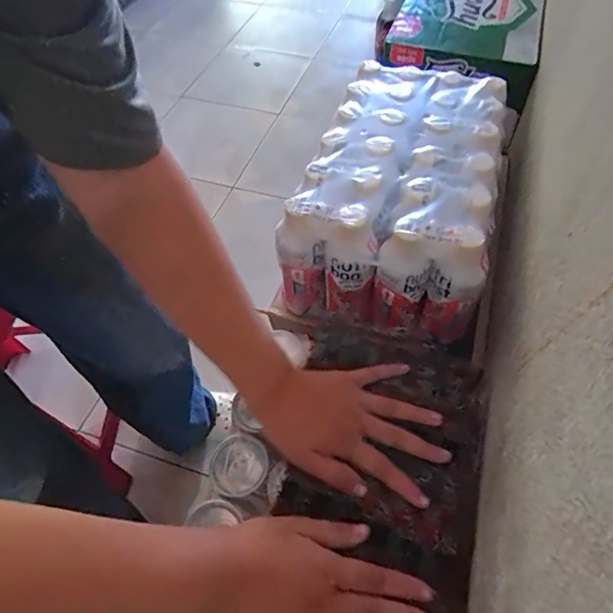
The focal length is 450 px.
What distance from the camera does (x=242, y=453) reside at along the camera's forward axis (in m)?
0.433

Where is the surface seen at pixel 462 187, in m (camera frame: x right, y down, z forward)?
(0.164, -0.126, 0.456)

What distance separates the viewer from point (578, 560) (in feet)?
0.643

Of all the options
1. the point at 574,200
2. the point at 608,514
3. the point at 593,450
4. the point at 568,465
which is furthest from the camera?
the point at 574,200

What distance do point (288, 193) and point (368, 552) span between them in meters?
1.361

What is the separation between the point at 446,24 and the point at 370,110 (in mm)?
324

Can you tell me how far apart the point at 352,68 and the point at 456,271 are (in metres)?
1.694

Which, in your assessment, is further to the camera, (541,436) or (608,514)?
(541,436)

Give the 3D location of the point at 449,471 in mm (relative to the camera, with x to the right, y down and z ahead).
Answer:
(128, 145, 398)

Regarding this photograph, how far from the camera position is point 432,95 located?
563mm

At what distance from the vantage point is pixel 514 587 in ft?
0.871

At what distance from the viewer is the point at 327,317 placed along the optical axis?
1.797 feet

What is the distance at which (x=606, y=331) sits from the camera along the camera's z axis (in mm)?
216

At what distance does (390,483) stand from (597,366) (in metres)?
0.227

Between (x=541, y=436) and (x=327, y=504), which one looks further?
(x=327, y=504)

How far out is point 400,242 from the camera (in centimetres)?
43.0

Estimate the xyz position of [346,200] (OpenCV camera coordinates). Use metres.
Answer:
(0.041, -0.109, 0.455)

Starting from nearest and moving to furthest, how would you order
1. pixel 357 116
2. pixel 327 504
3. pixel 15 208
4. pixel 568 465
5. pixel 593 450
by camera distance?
pixel 593 450, pixel 568 465, pixel 327 504, pixel 15 208, pixel 357 116

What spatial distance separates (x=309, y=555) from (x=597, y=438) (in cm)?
23.3

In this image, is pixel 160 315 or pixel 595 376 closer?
pixel 595 376

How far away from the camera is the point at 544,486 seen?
255 mm

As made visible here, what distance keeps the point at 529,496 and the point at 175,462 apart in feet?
2.731

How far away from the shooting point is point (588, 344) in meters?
0.237
